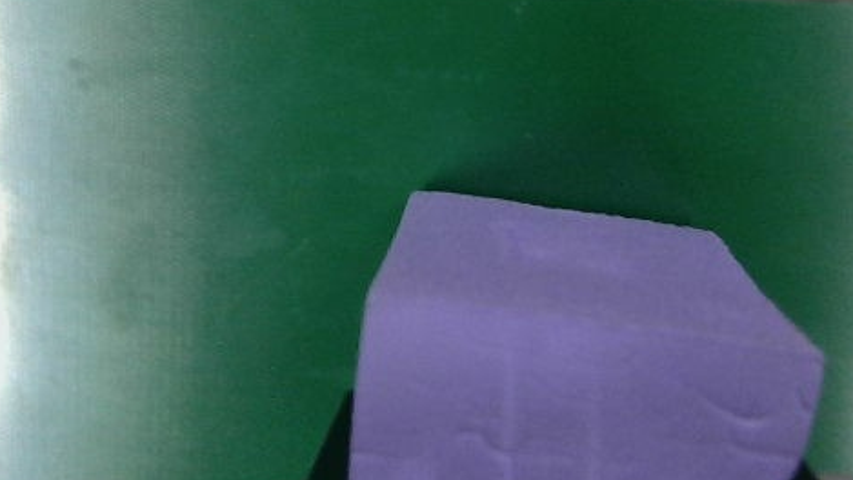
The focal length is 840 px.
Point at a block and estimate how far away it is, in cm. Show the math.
Position in the image: (573, 395)
Edge pixels: (357, 375), (822, 375)
Apparent span = 822 - 357 = 465 px
True span ~ 6.6 cm
Depth = focal length * true span / apparent span = 840 * 6.6 / 465 = 11.9 cm
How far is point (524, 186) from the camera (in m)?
0.173
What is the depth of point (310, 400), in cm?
17.9
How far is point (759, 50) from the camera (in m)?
0.169
